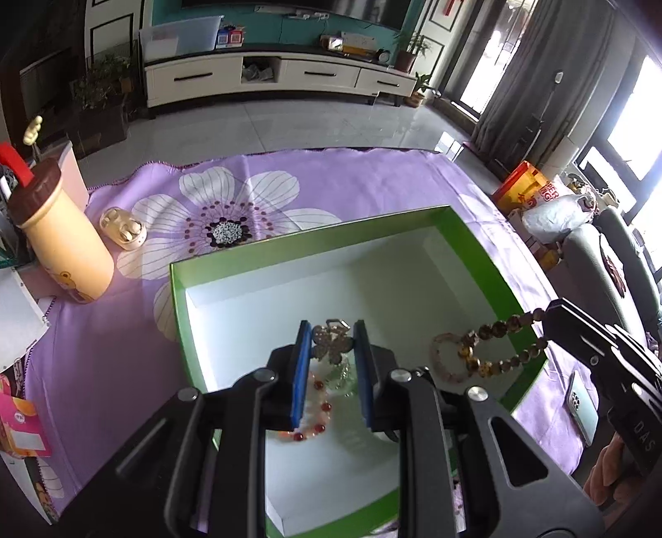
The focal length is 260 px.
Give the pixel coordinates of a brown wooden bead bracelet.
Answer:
(497, 348)

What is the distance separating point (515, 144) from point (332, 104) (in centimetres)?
147.3

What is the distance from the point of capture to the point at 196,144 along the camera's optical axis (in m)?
1.039

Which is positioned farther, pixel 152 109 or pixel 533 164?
pixel 533 164

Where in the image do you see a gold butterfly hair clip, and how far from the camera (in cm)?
(331, 344), 11.8 cm

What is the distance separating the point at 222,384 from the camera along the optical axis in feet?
0.567

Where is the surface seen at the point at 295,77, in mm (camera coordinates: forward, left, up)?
(1340, 232, 1215)

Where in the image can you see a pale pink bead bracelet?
(445, 360)

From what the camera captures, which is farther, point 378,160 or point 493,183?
point 493,183

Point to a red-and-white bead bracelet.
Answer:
(319,418)

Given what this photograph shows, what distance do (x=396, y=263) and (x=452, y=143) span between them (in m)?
2.032

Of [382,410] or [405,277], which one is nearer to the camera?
[382,410]

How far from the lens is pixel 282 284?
236 millimetres

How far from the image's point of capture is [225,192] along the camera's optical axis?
292 millimetres

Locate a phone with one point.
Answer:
(581, 408)

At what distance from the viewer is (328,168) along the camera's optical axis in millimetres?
366

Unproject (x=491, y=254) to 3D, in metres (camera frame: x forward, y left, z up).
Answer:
(0.346, -0.255, 0.013)

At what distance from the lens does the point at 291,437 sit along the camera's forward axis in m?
0.161

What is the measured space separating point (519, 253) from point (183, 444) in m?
0.511

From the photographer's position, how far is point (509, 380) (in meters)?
0.198

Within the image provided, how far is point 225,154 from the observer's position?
1.030 meters

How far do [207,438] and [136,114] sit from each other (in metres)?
1.829

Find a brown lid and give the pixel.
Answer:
[39, 189]
